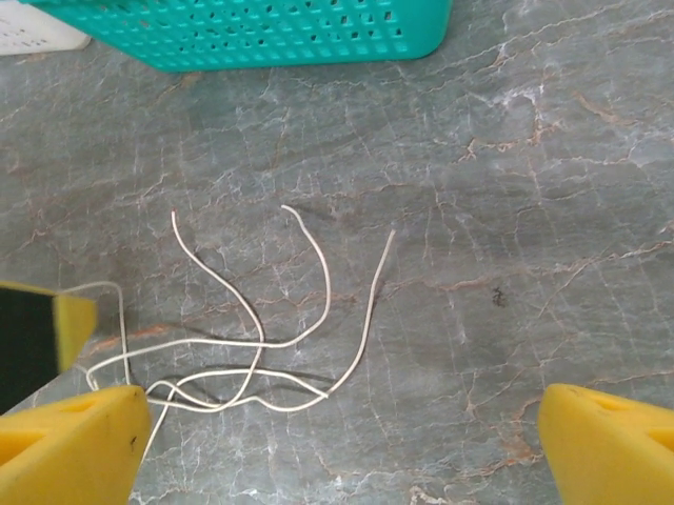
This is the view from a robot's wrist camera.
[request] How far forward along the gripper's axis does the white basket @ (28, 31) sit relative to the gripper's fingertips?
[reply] 0.254m
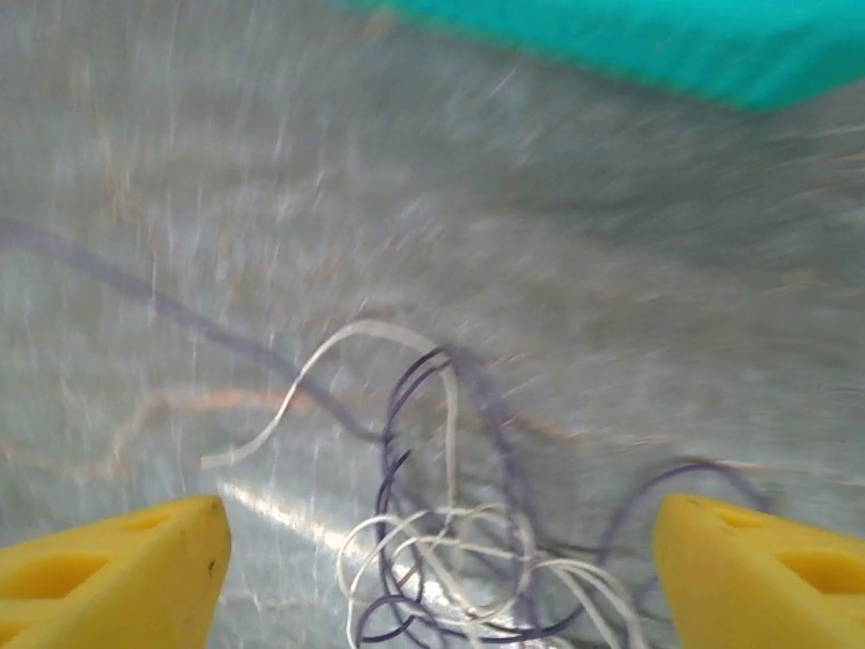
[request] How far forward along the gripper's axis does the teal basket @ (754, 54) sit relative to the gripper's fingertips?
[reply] 0.088m
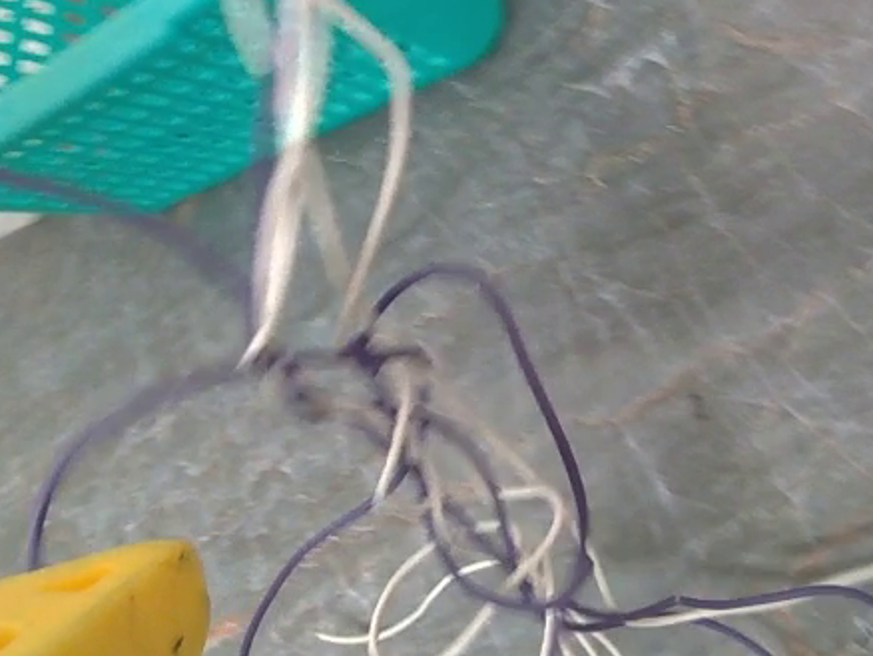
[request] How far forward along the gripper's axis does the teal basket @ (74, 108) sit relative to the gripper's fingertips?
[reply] 0.119m
